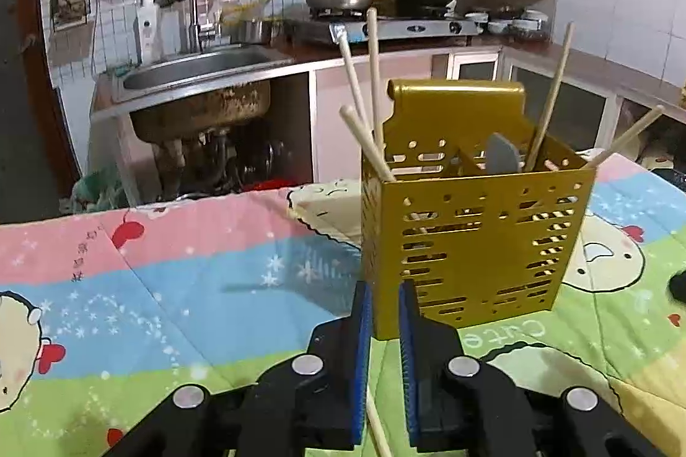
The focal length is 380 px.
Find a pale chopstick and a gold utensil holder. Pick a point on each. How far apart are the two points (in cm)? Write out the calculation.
Pale chopstick: pixel (654, 113), depth ≈ 19.5 cm
Gold utensil holder: pixel (485, 247), depth ≈ 23.8 cm
Offset across the image ≈ 13.7 cm
Depth offset = 23.8 − 19.5 = 4.3 cm
Total distance = √(offset across the image² + depth offset²) = √(13.7² + 4.3²) = 14.4 cm
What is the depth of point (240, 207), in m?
0.379
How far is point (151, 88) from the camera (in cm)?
79.8
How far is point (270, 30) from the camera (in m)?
1.309
